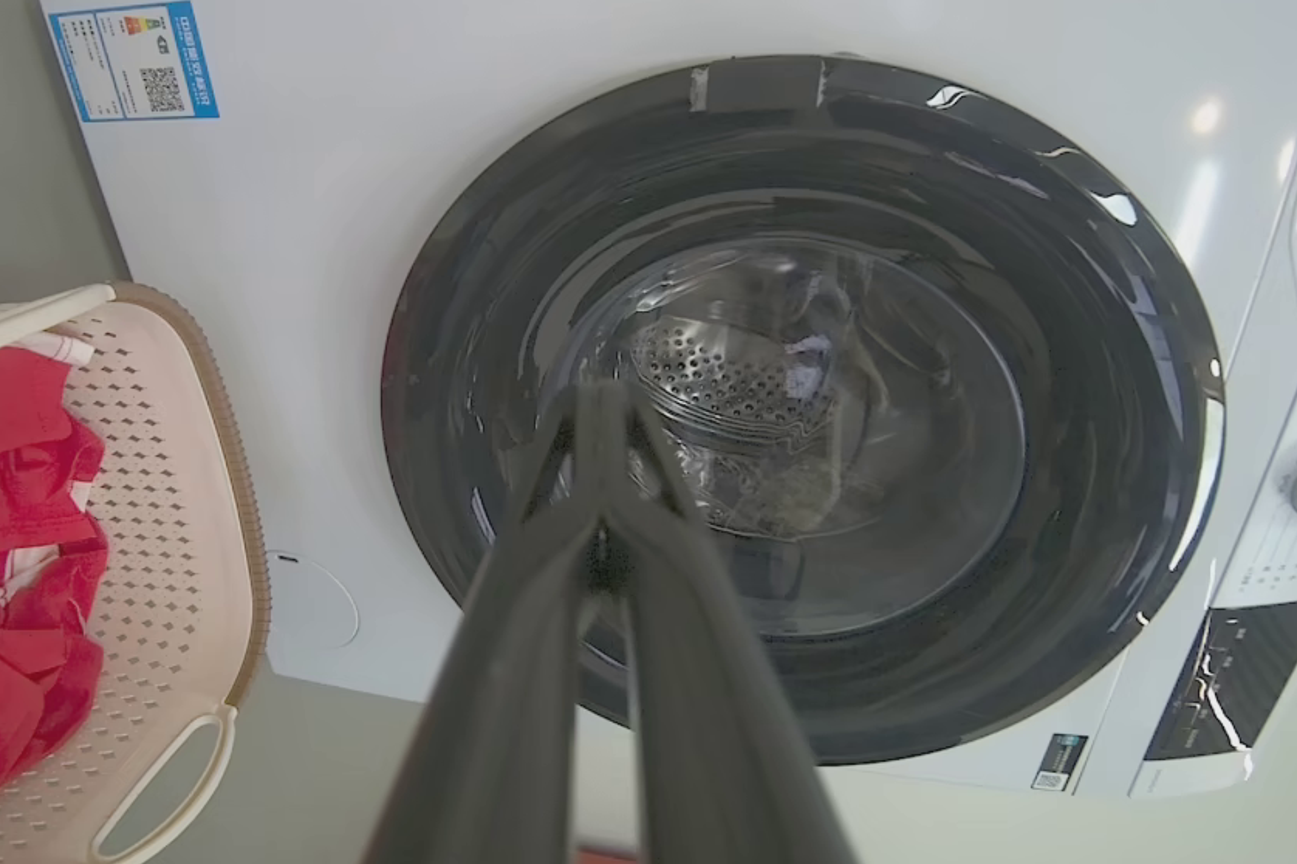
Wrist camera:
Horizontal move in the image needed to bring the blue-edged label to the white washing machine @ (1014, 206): right.
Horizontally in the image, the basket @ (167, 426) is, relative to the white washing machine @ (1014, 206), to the left.
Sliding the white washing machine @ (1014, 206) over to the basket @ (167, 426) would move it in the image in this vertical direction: down.
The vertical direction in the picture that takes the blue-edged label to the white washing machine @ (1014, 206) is down.
